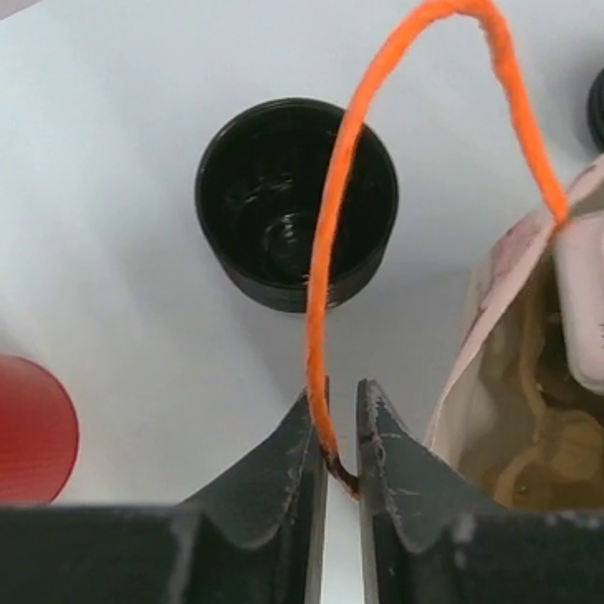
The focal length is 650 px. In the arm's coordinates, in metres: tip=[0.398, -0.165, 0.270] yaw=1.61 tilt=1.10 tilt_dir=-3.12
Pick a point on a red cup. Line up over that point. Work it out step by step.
Red cup: pixel (2, 421)
Spot straight below the gripper: (334, 437)
Offset right in the image ≈ -0.156 m
Offset up in the image ≈ 0.004 m
Image right, in the arm's axes = (cos(yaw), sin(yaw)) = (cos(1.61), sin(1.61)) = (-0.039, 0.999)
Image up, in the arm's axes = (-sin(yaw), cos(yaw)) = (-0.999, -0.039)
Move = offset right × image right + offset up × image up = -0.156 × (-0.039, 0.999) + 0.004 × (-0.999, -0.039) = (0.002, -0.156) m
New position = tip + move = (0.398, -0.165) + (0.002, -0.156) = (0.400, -0.321) m
Length of the move = √(0.002² + (-0.156)²) = 0.156 m
Lined up to begin with (within 0.02 m)? 0.156 ≥ 0.02, so no
